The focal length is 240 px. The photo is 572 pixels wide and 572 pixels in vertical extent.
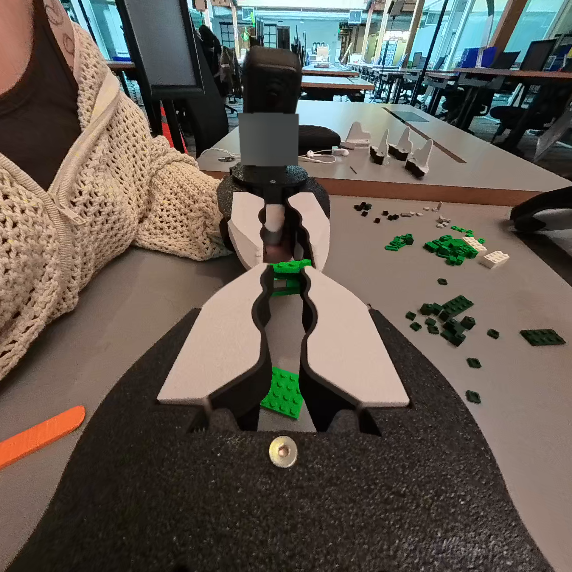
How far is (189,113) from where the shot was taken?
86.1 cm

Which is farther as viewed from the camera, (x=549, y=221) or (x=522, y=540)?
(x=549, y=221)

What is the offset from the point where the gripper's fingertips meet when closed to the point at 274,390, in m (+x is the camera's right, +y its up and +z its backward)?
(-0.009, -0.091, -0.045)

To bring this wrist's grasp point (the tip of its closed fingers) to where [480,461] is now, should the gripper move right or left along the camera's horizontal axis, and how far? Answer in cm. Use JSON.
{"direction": "right", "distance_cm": 4.2}

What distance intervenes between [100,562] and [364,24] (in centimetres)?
745.0

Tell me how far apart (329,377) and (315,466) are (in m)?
0.024

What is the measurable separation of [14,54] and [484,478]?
376mm

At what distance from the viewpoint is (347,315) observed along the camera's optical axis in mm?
91

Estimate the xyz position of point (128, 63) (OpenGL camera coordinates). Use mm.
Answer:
(-1886, 2672, -2880)

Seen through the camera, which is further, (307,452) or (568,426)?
(568,426)

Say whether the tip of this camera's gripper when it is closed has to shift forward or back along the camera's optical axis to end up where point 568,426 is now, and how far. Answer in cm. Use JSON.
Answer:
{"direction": "forward", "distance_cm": 3.4}

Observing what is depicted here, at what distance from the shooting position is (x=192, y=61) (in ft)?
1.978

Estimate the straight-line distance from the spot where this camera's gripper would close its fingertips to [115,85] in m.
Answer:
0.328

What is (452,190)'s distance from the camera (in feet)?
1.452

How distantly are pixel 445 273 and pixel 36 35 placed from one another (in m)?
0.475

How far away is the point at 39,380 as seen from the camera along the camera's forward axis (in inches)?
7.52

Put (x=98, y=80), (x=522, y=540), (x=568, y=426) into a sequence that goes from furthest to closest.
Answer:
1. (x=98, y=80)
2. (x=568, y=426)
3. (x=522, y=540)

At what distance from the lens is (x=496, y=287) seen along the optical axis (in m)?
0.286

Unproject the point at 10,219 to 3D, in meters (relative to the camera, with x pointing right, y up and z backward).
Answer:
(-0.180, 0.044, -0.157)

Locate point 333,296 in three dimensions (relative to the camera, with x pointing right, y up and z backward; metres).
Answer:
(0.020, -0.004, -0.101)

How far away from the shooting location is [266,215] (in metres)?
0.231

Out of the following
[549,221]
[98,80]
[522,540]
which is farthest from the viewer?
[549,221]

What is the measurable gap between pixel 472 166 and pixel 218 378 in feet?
2.287

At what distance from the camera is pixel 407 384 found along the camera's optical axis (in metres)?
0.067

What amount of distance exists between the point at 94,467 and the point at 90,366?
19.8 centimetres

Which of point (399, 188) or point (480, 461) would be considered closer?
point (480, 461)

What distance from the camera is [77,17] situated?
3.507 m
